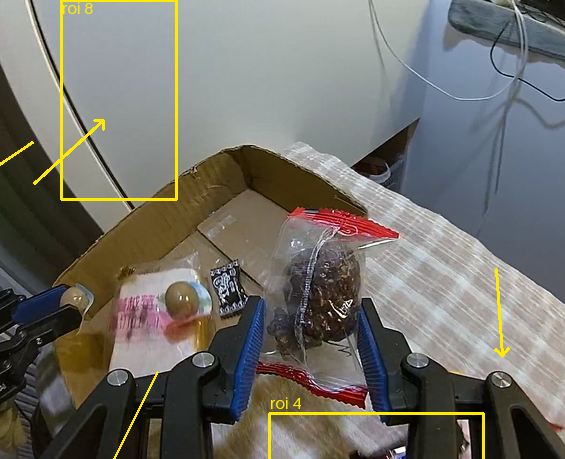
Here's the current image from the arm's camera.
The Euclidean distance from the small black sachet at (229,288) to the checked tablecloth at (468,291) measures 206 millimetres.
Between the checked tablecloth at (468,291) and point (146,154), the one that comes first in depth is the checked tablecloth at (468,291).
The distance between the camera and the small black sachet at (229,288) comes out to 238 millimetres.
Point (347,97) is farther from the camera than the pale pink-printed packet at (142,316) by 213 millimetres.
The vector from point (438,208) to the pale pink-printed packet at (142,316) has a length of 775 millimetres.
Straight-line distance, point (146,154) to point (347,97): 313 millimetres.
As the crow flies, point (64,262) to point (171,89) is 332 millimetres.
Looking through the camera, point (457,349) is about 180 millimetres away.
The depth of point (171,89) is 242 millimetres.
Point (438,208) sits 733 millimetres from the camera.
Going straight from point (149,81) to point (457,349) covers 348 millimetres.
